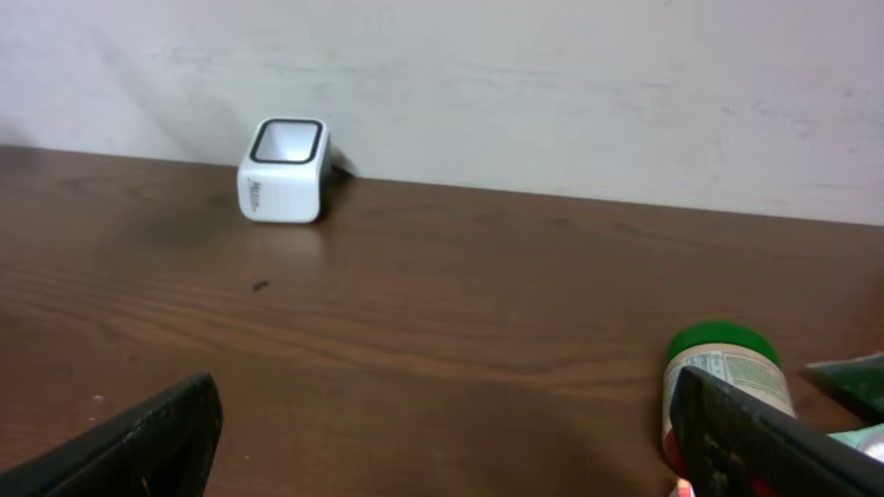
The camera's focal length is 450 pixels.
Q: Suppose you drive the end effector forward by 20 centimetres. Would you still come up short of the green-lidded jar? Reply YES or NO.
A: NO.
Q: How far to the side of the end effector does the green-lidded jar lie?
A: Roughly 17.0 centimetres right for the green-lidded jar.
